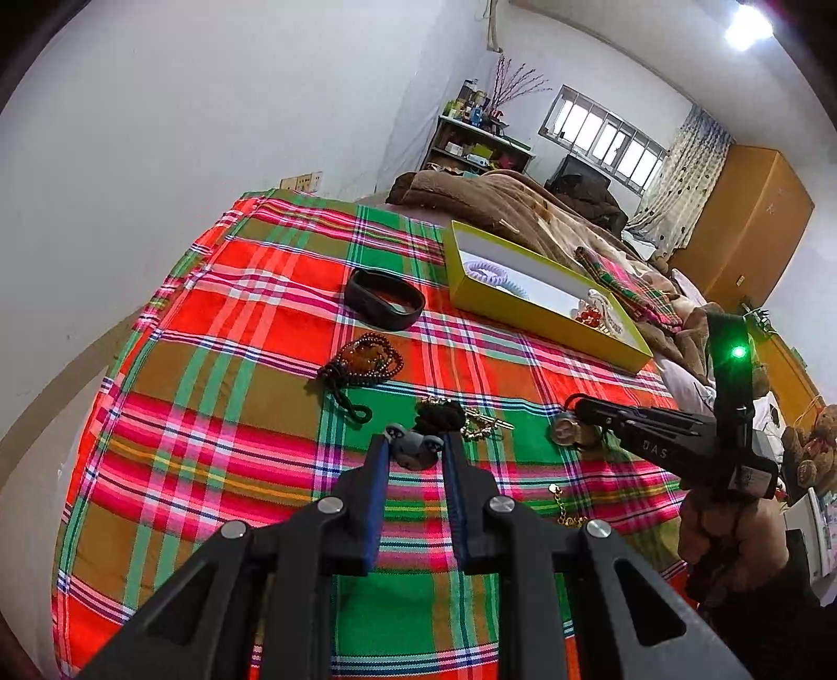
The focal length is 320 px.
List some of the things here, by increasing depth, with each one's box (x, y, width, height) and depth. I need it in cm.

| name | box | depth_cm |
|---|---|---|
| gold chain bracelet | [548, 483, 41, 45] | 16.9 |
| beaded bracelet | [316, 333, 88, 91] | 20.3 |
| black wristband | [344, 268, 81, 63] | 26.1 |
| yellow box | [443, 221, 209, 153] | 27.9 |
| purple coil hair tie | [465, 260, 42, 27] | 34.7 |
| brown blanket | [387, 170, 321, 213] | 64.1 |

